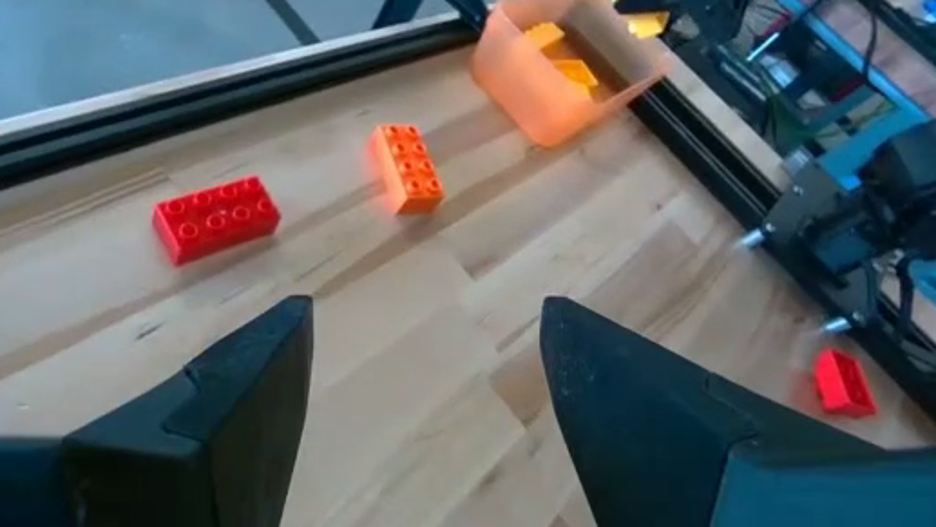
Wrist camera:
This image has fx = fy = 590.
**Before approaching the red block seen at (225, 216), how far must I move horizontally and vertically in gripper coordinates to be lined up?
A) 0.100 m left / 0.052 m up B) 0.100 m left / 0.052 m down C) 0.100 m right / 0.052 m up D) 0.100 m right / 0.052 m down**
B)

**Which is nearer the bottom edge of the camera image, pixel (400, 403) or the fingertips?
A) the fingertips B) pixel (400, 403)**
B)

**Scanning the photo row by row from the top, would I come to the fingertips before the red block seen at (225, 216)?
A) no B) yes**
A)

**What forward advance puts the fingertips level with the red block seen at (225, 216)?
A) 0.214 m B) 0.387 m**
A)

